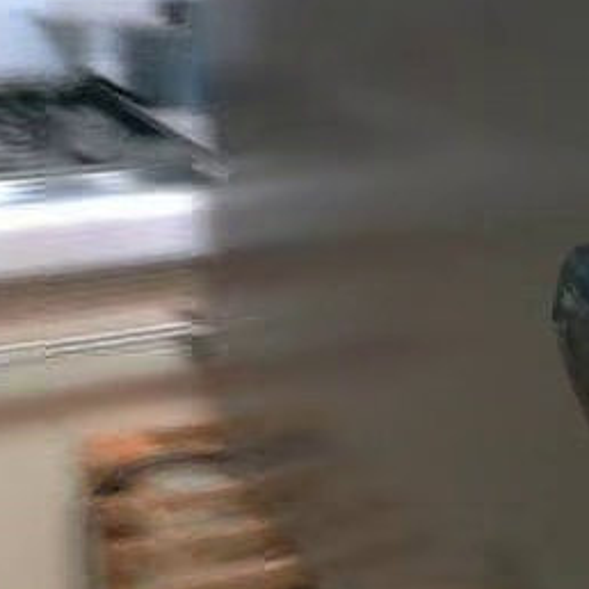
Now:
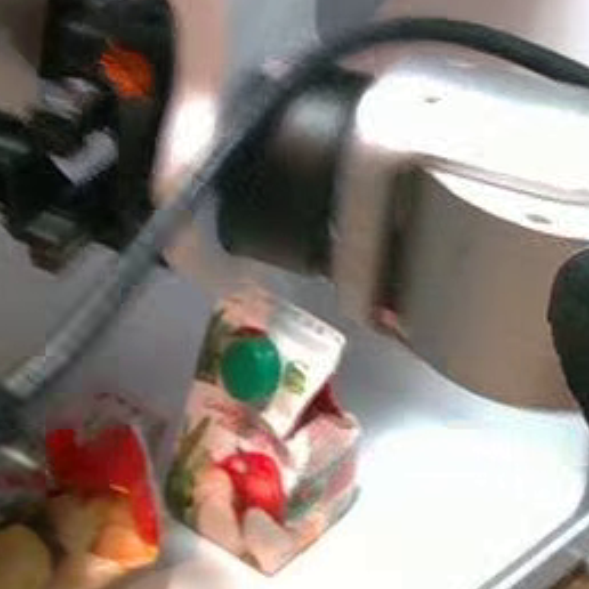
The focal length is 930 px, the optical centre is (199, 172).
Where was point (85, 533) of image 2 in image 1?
out of view
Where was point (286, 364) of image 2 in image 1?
out of view
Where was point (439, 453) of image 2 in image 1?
out of view
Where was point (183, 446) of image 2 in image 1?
out of view
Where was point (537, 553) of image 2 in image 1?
out of view
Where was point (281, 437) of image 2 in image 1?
out of view
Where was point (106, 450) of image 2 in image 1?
out of view
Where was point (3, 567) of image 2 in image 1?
out of view
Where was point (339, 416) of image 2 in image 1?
out of view
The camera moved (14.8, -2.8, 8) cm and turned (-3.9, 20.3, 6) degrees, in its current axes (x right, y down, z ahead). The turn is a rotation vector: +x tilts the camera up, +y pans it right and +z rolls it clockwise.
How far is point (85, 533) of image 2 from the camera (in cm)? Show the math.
Match in image 1: out of view, so can't triangulate
Depth ≈ 35.6 cm
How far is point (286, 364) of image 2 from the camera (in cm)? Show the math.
Match in image 1: out of view, so can't triangulate
Depth ≈ 39.1 cm
